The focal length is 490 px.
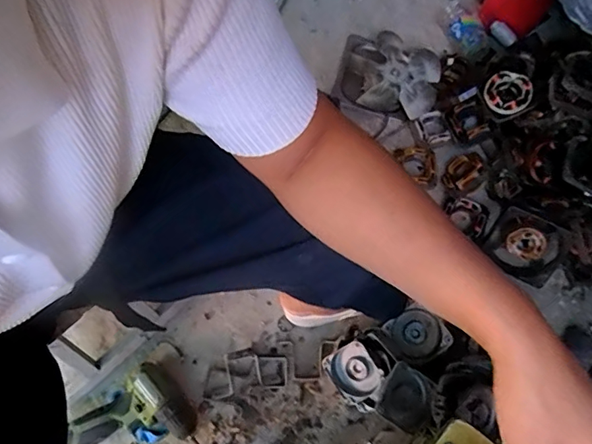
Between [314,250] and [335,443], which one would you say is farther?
[335,443]

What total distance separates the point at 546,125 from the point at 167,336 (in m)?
0.760

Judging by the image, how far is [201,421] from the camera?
0.798 metres

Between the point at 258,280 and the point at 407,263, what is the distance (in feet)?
0.631

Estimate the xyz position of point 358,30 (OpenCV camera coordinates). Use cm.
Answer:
(14.1, -43.0, 108.9)

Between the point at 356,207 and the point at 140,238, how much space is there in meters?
0.264

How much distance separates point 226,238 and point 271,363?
42.6 cm

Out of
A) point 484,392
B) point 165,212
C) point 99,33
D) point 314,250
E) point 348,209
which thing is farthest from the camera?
point 484,392

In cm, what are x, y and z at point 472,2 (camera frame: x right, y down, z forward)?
(38.9, -48.3, 107.1)

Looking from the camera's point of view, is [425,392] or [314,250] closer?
[314,250]

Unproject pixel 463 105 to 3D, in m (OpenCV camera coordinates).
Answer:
(0.316, -0.221, 0.916)

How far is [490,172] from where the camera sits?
88.5 cm

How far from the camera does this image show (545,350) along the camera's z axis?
284mm

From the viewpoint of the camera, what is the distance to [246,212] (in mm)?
463

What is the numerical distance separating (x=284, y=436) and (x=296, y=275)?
45.5 centimetres

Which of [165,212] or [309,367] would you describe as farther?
[309,367]

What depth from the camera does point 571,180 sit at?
806 mm

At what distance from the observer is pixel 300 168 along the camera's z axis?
1.160 ft

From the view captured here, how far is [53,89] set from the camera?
212mm

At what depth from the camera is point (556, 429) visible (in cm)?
27.8

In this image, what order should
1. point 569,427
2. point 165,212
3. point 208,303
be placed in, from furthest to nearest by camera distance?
point 208,303, point 165,212, point 569,427

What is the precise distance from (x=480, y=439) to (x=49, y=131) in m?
0.385

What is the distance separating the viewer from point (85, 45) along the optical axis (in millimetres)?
222
